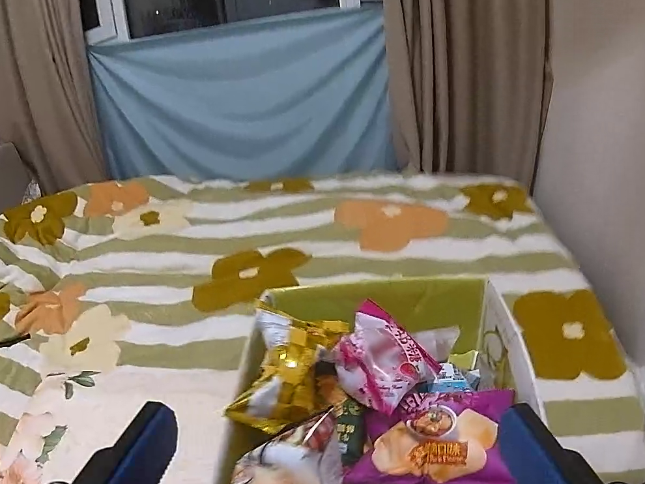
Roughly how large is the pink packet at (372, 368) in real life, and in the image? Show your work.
True size: about 7.6 cm
Edge pixels: (348, 394), (407, 332)
Size in the image = sqrt((407 - 348)^2 + (394 - 332)^2) = 86 px
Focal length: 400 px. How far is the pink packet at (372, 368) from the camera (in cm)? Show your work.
Depth = focal length * true size / size in the image = 400 * 7.6 / 86 = 35.3 cm
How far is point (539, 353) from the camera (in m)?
0.696
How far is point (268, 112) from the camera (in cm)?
144.5
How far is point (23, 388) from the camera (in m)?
0.726
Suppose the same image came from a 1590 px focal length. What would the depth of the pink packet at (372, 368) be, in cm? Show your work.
Depth = focal length * true size / size in the image = 1590 * 7.6 / 86 = 140.5 cm
